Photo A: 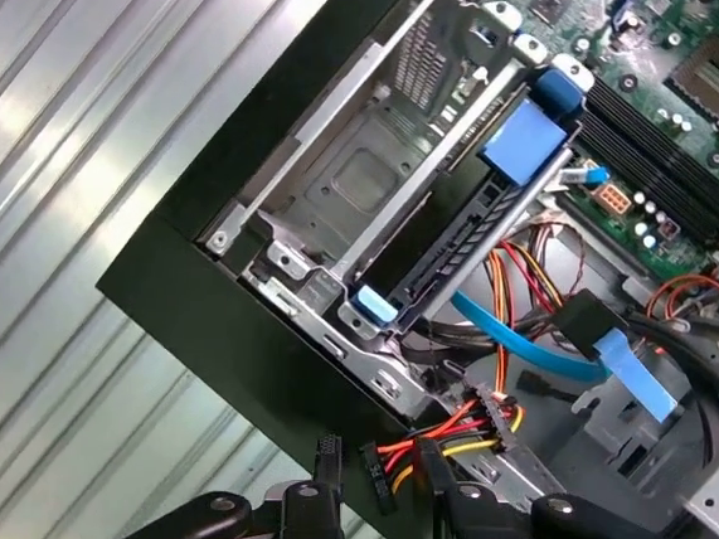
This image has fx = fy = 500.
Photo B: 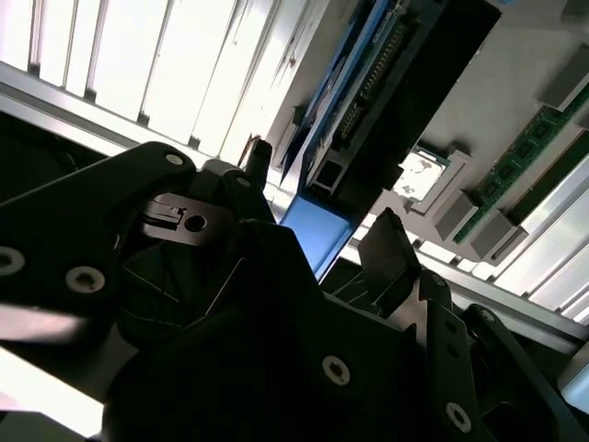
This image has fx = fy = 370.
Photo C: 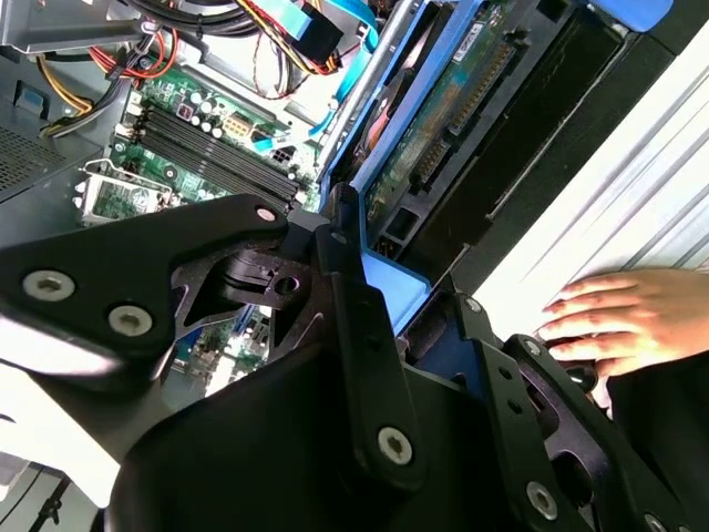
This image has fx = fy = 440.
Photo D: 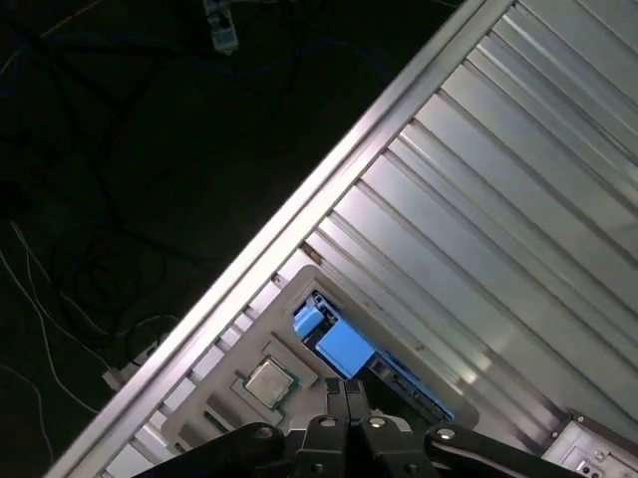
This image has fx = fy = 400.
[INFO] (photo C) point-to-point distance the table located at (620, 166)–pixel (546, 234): 3.2 inches
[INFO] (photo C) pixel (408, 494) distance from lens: 2.4 inches
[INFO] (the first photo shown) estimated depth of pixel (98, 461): 14.0 inches
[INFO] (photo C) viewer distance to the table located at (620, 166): 14.6 inches
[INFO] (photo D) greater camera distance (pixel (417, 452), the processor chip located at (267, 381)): the processor chip located at (267, 381)
